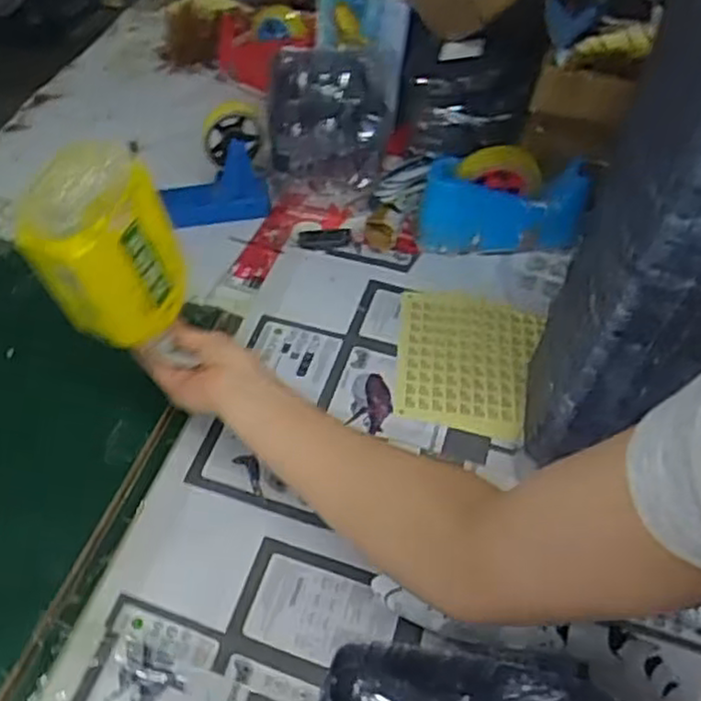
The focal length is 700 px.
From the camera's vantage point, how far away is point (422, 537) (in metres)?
0.446

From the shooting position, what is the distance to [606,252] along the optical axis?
59.3cm

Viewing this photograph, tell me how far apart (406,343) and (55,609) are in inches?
20.15

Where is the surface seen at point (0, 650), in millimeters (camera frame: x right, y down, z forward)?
(-327, 283, 581)

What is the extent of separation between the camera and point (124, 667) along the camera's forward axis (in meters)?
0.580

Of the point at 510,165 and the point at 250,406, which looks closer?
the point at 250,406

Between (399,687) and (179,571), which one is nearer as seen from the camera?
(399,687)

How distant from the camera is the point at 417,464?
48.6 cm

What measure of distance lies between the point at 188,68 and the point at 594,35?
73.8 centimetres

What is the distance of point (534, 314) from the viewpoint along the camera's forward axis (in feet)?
3.094

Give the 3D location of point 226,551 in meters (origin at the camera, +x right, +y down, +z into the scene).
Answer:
(-0.126, 0.205, 0.682)

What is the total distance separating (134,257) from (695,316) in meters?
0.400

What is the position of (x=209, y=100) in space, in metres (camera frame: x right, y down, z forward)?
(-0.261, -0.443, 1.283)

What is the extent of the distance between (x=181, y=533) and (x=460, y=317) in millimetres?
449

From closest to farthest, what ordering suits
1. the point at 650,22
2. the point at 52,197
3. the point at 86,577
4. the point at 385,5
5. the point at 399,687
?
the point at 52,197 → the point at 399,687 → the point at 86,577 → the point at 650,22 → the point at 385,5

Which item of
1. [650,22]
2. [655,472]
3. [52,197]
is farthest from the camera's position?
[650,22]

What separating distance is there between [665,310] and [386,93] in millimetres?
630

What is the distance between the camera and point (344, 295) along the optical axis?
948 millimetres

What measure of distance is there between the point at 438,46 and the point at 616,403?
0.633m

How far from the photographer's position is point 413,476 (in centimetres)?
47.8

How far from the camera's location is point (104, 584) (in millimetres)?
631

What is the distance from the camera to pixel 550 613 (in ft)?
1.311

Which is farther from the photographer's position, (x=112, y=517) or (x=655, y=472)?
(x=112, y=517)
